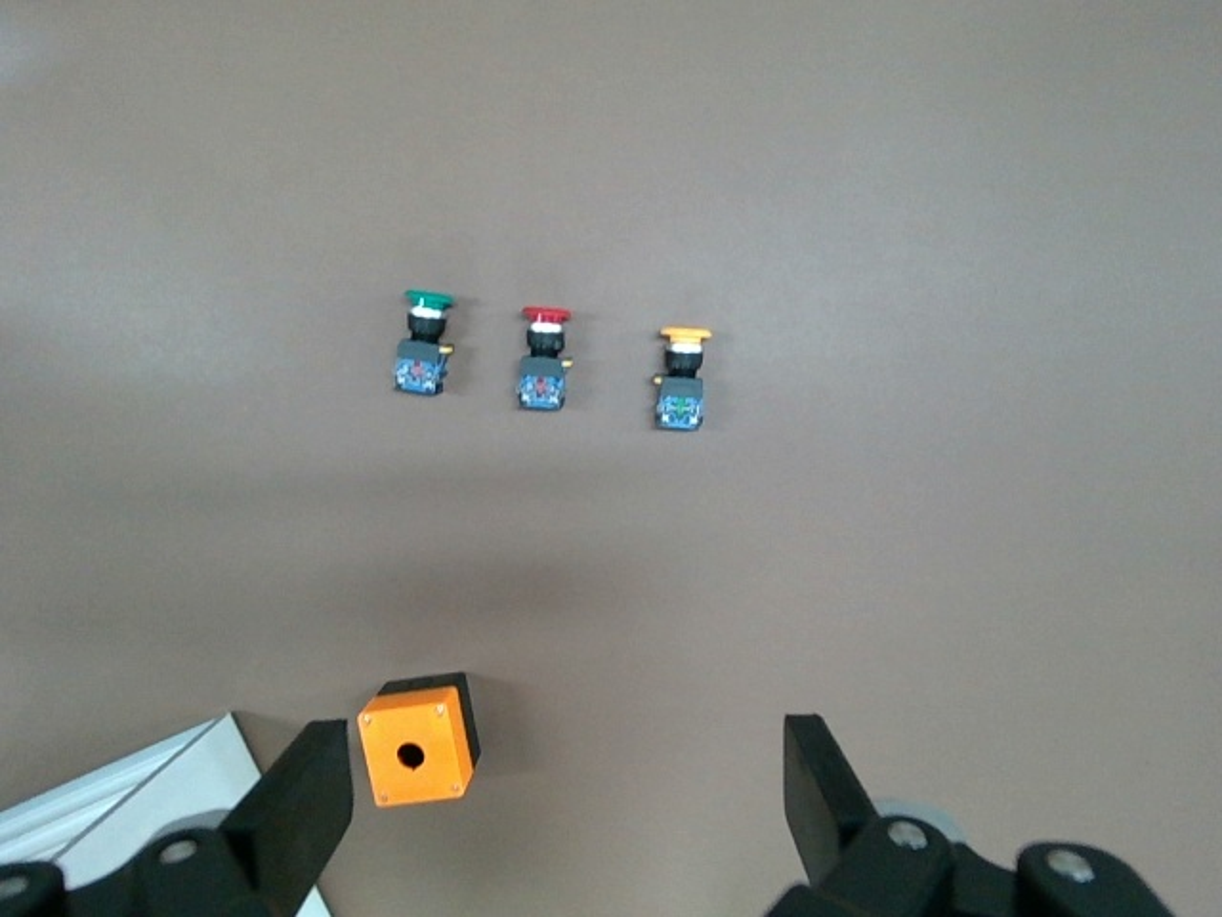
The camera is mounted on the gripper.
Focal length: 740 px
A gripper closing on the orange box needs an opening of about 8.5 centimetres.
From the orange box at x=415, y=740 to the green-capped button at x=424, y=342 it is 30.5 centimetres.
